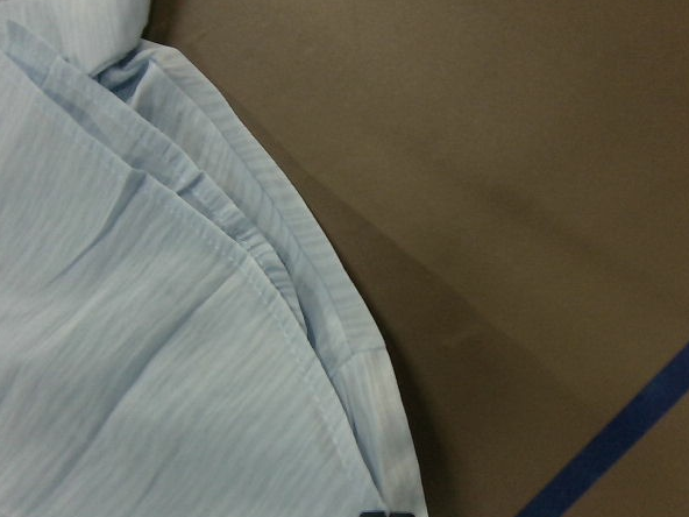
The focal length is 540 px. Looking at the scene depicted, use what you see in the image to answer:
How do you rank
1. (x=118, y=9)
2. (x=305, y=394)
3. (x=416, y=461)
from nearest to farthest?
(x=416, y=461)
(x=305, y=394)
(x=118, y=9)

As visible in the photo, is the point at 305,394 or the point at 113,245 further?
the point at 113,245

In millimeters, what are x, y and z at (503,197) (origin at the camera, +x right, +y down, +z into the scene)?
(54, -21, 184)

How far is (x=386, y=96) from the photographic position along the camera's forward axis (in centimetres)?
19.5

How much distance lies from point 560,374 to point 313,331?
8.5 cm

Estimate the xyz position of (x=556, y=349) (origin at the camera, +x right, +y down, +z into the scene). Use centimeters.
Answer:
(7.1, 3.0, 18.0)

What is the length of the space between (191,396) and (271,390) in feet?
0.116

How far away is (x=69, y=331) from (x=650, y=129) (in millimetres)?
233

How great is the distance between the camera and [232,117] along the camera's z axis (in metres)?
0.213

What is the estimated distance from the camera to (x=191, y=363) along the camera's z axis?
212 millimetres

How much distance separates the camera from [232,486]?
7.98 inches

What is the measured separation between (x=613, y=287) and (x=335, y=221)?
0.319 ft

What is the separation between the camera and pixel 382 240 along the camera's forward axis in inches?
7.72

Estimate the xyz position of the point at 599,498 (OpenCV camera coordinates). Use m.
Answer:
(0.084, 0.079, 0.177)

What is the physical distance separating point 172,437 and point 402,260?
4.48 inches

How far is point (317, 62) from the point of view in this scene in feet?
0.665

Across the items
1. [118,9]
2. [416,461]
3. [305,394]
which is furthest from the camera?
[118,9]

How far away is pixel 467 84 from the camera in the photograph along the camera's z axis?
0.187 metres

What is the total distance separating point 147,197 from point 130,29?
0.067m

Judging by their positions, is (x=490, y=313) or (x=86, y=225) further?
(x=86, y=225)

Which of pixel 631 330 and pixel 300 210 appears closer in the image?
pixel 631 330

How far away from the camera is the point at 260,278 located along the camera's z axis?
0.668ft

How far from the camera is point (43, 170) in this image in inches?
9.11
